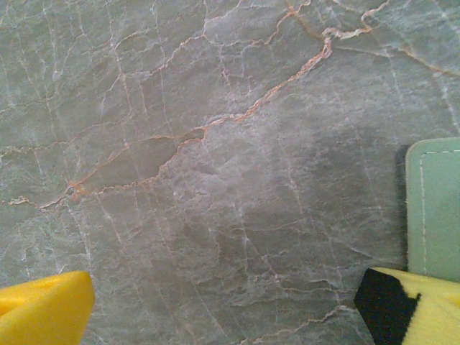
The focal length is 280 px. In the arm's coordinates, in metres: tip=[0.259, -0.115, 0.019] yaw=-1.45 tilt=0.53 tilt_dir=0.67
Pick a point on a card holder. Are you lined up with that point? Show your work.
Card holder: pixel (434, 208)
Spot straight below the gripper: (240, 265)
Error right in the image ≈ 0.061 m
Error up in the image ≈ 0.024 m
Image right, in the arm's axes = (cos(yaw), sin(yaw)) = (cos(-1.45), sin(-1.45)) = (0.121, -0.993)
Image up, in the arm's axes = (-sin(yaw), cos(yaw)) = (0.993, 0.121)
Move = error right × image right + error up × image up = 0.061 × (0.121, -0.993) + 0.024 × (0.993, 0.121) = (0.031, -0.058) m
Goal = tip + move = (0.259, -0.115) + (0.031, -0.058) = (0.290, -0.173) m
Length of the move = √(0.031² + (-0.058)²) = 0.066 m
Lined up (within 0.02 m)? 0.066 ≥ 0.02, so no
